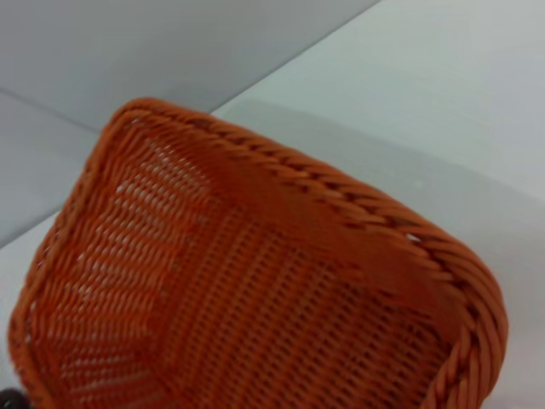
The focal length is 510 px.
Report the point-to-point distance between pixel (482, 198) and pixel (200, 313). In centimetres, please. Answer in JSON. Answer: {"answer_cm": 22.9}
depth from camera for pixel (200, 313)
In centimetres, please. Answer in JSON. Answer: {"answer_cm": 41.5}
Please tell me the depth of pixel (512, 89) as seen from the camera. In centimetres, please. Answer in JSON. Answer: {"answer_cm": 34.8}
How far is pixel (502, 89) from where the picture was taken? In centimetres, please. Answer in JSON. Answer: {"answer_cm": 35.1}
